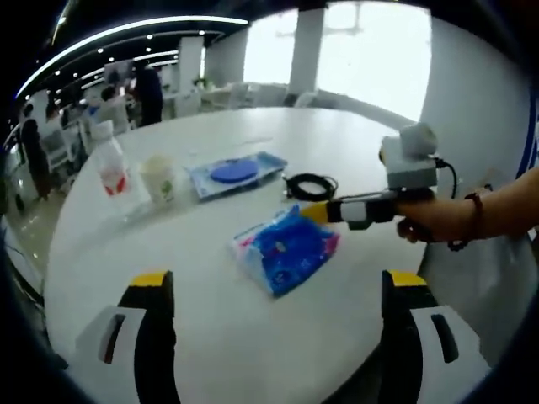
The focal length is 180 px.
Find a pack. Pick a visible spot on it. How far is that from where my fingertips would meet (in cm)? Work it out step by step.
Where the fingertips would meet: at (273, 266), depth ≈ 12.4 cm
Pack: at (288, 247), depth ≈ 21.4 cm
Ahead = object depth - fingertip depth = 21.4 - 12.4 = 9.0 cm
Right of the fingertips ≈ 1.7 cm
Down from the fingertips ≈ 1.1 cm
Total distance = √(ahead² + right² + down²) = √(9.0² + 1.7² + 1.1²) = 9.2 cm
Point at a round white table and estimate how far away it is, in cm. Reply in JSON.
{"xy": [253, 337], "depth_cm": 14.1}
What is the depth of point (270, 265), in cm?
19.7
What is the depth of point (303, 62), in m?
2.430
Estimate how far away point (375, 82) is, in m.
1.783
